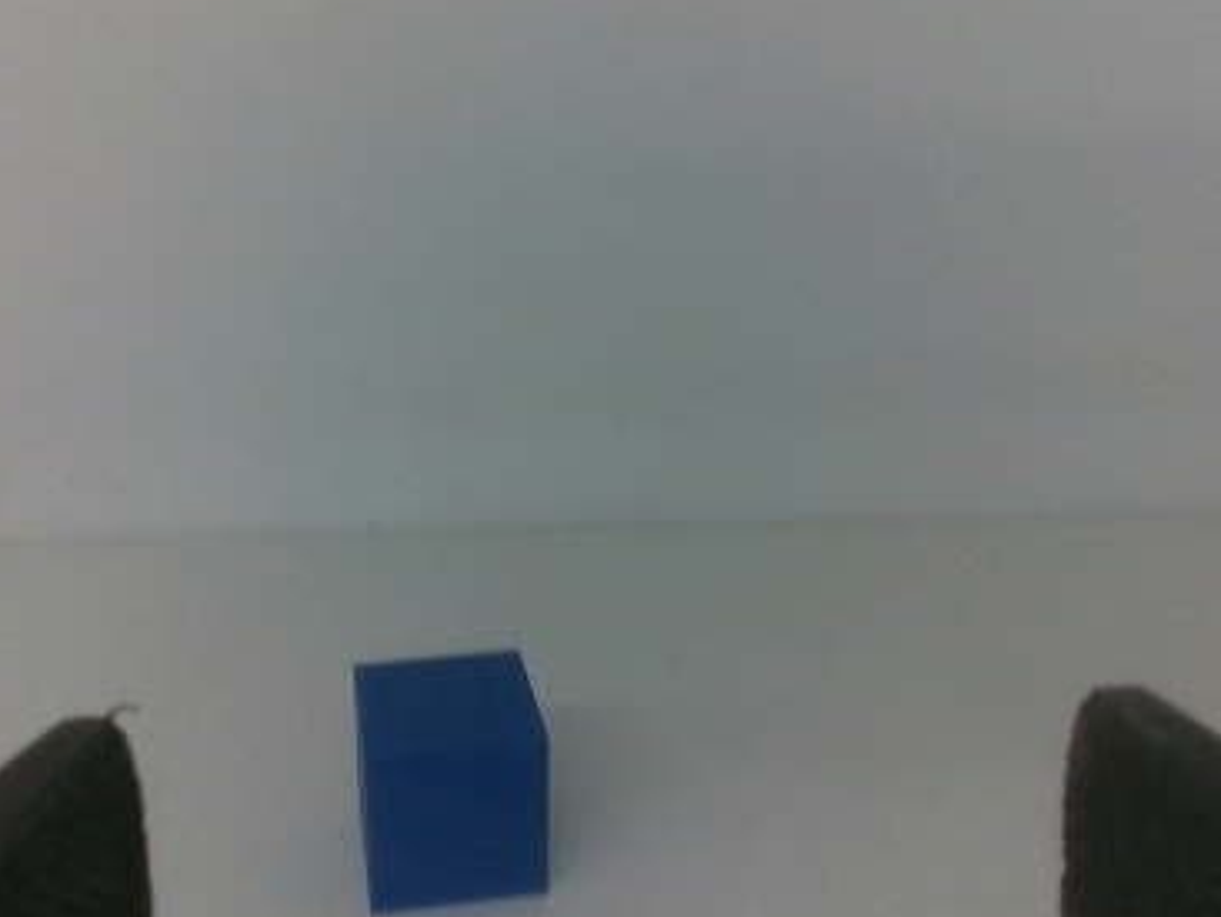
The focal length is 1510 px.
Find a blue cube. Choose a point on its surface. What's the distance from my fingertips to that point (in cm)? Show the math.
Where the fingertips would meet: pixel (603, 820), depth ≈ 11.9 cm
Blue cube: pixel (445, 711), depth ≈ 42.2 cm
Ahead = object depth - fingertip depth = 42.2 - 11.9 = 30.3 cm
Right of the fingertips ≈ -3.4 cm
Down from the fingertips ≈ 4.8 cm
Total distance = √(ahead² + right² + down²) = √(30.3² + (-3.4)² + 4.8²) = 30.9 cm
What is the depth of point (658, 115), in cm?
59.2
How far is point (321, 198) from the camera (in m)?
0.597
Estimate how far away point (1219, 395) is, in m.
0.652
